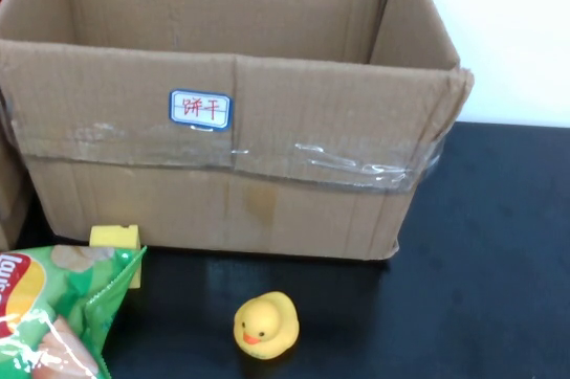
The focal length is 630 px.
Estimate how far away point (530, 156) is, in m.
0.61
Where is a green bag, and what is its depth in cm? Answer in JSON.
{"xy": [2, 330], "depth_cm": 39.6}
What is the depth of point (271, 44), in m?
0.56
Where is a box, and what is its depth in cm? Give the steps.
Pixel: (261, 124)
Opposite edges: (12, 127), (450, 127)
Apparent size = 450 - 12 = 438 px
Real size ≈ 28.1 cm
Distance from the camera = focal length · real size / apparent size = 630 · 28.1 / 438 = 40.4 cm
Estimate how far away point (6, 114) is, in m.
0.42
